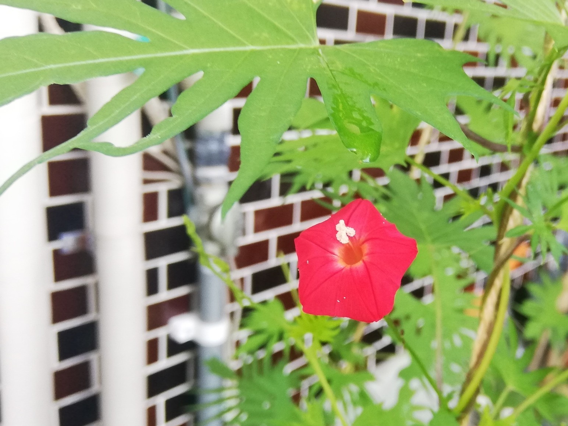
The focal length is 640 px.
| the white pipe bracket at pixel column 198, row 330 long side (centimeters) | 8 |
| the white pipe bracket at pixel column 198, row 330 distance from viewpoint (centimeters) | 86 |
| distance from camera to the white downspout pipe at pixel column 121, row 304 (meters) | 0.75 |
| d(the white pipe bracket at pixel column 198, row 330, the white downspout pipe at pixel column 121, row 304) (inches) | 5 |
